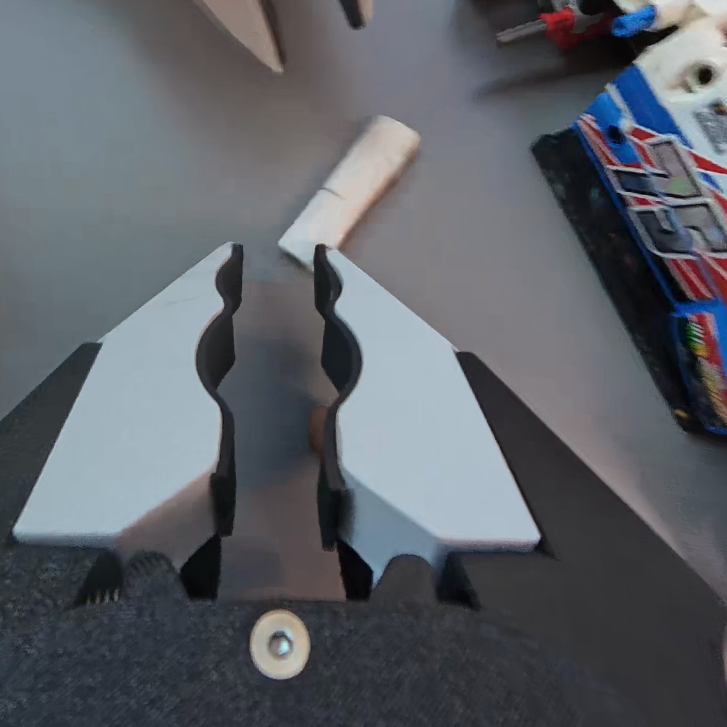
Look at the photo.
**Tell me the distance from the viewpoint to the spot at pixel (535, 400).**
about 6.5 inches

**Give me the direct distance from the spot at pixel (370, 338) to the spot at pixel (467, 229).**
about 3.3 inches

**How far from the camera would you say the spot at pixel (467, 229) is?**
about 6.5 inches

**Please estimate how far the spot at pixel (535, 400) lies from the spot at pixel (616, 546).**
about 3.8 inches

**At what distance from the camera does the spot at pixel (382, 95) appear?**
about 6.4 inches

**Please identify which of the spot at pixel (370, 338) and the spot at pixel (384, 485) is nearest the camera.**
the spot at pixel (384, 485)

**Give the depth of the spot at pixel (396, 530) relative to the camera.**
about 2.9 inches

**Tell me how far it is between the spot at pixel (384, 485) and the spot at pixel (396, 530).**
about 0.2 inches

